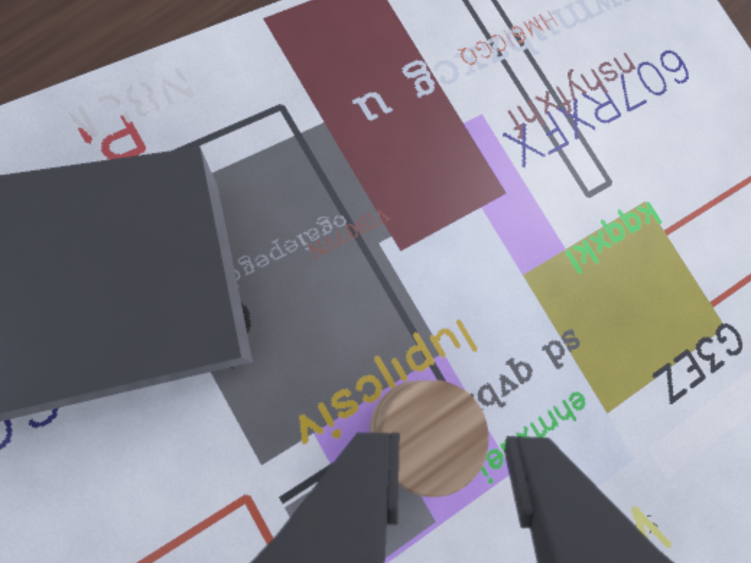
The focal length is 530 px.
Determine the axial distance between the fingertips and the block. A rough figure will do. -> About 5 cm
Does the end effector need a leftward or rightward shift to align with the block? -> Left
how far is point (280,492) off the gripper centerline, left or right? A rough figure will do. -> 5 cm to the left
What is the forward (approach-axis) distance from the jaw tips to point (171,399)? A rough figure will do. -> About 6 cm
